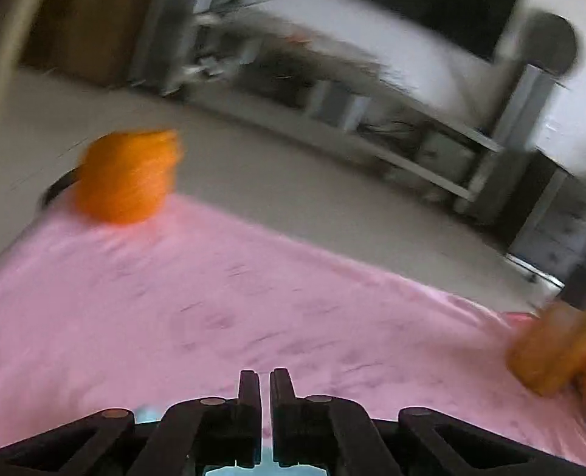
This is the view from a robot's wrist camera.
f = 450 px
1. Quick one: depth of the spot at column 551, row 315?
Depth: 0.46 m.
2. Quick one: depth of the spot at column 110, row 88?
Depth: 1.95 m.
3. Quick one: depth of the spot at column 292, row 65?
Depth: 2.10 m.
